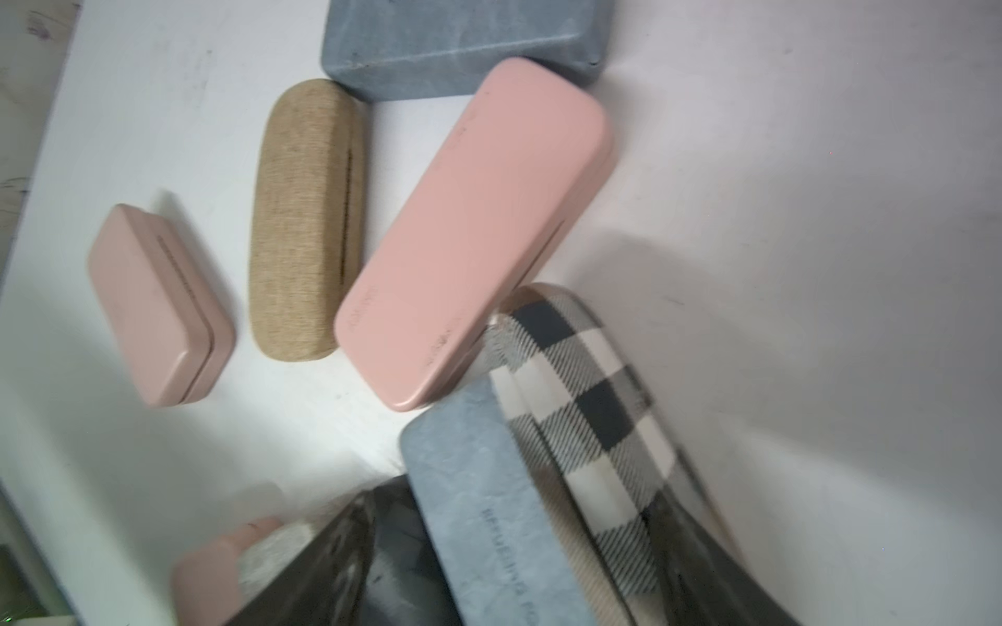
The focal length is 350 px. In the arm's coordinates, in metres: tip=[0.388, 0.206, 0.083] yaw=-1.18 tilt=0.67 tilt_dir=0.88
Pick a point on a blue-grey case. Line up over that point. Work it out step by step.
Blue-grey case: pixel (477, 487)
Where the gripper would land: (559, 444)
Gap right in the picture ≈ -0.019 m
Gap up in the picture ≈ -0.005 m
Picture right, in the arm's axes = (cos(yaw), sin(yaw)) = (cos(-1.18), sin(-1.18)) = (0.381, -0.925)
Picture up, in the arm's axes = (-sin(yaw), cos(yaw)) = (0.925, 0.381)
Move = gap right × picture right + gap up × picture up = -0.019 × (0.381, -0.925) + (-0.005) × (0.925, 0.381) = (-0.012, 0.016) m
New position = tip + move = (0.388, 0.206) + (-0.012, 0.016) = (0.376, 0.222) m
Distance to move = √((-0.012)² + 0.016²) = 0.02000 m
Lined up to begin with (within 0.02 m)? 0.02000 ≥ 0.02, so no
